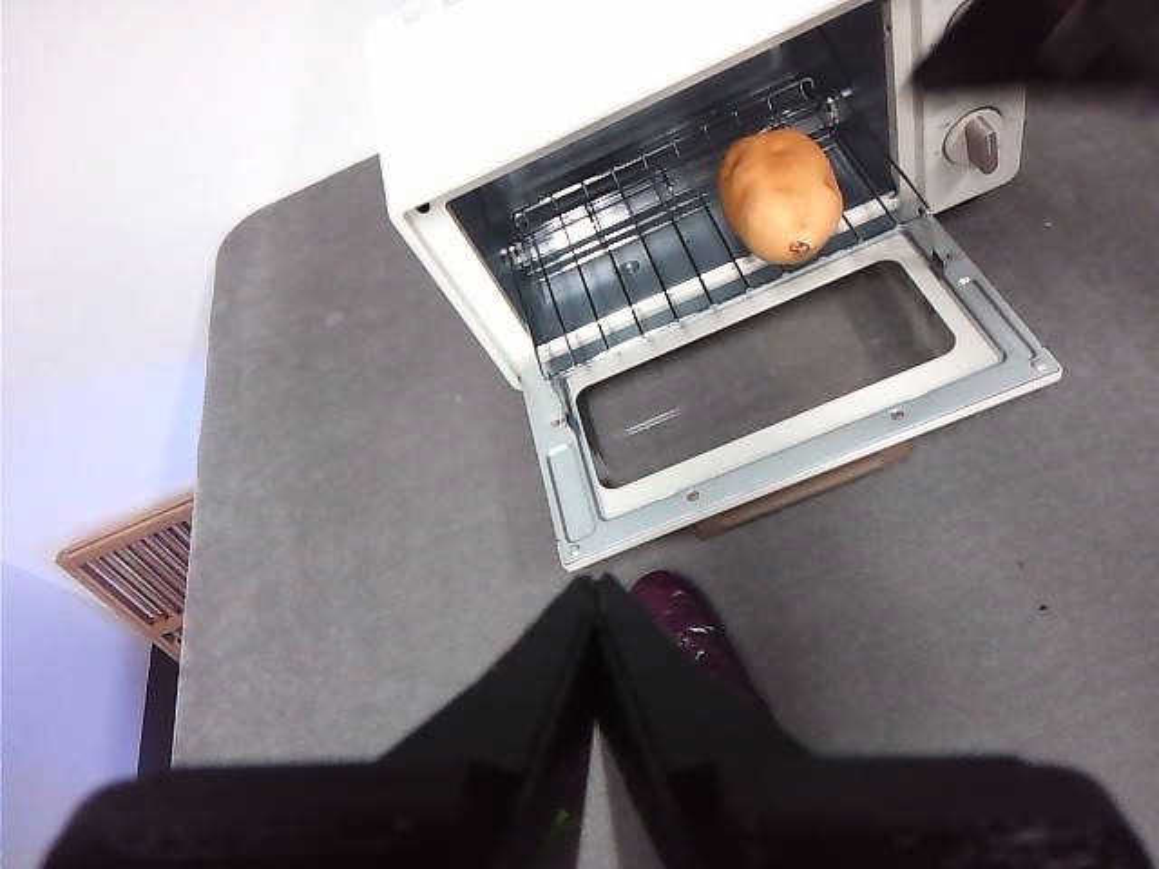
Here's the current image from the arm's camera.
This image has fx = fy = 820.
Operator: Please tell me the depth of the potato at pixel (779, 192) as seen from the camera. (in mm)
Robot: about 481 millimeters
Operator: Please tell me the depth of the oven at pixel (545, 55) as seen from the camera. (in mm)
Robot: about 467 millimeters
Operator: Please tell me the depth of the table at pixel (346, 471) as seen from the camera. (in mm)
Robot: about 641 millimeters
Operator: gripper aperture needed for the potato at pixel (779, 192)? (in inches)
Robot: about 2.7 inches
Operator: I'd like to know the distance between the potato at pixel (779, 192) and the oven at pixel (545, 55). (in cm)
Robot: about 15.5 centimeters
